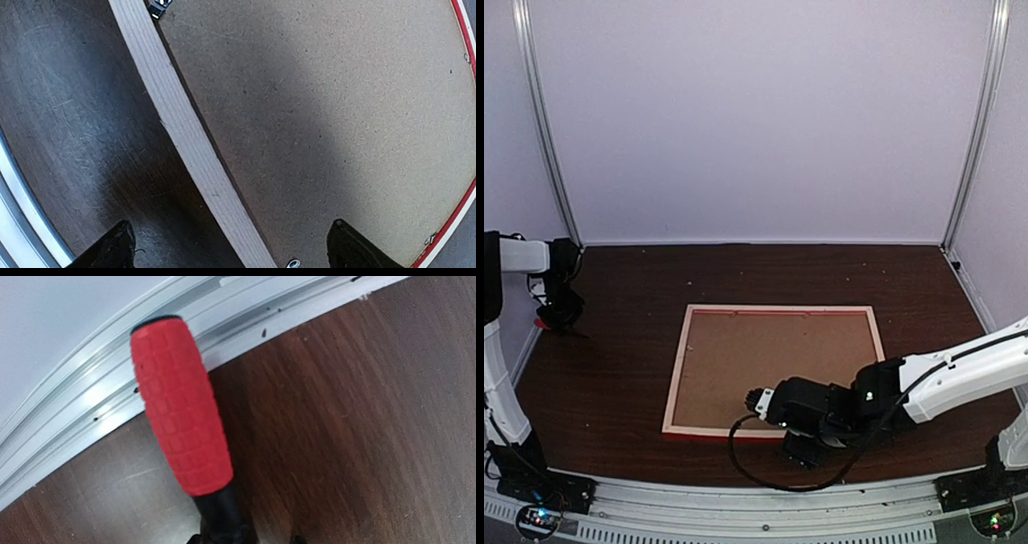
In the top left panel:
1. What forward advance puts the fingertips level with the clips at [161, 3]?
Still 8 cm.
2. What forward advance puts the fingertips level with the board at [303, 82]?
Still 8 cm.
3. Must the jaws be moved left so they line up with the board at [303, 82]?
no
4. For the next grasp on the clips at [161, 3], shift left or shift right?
Left!
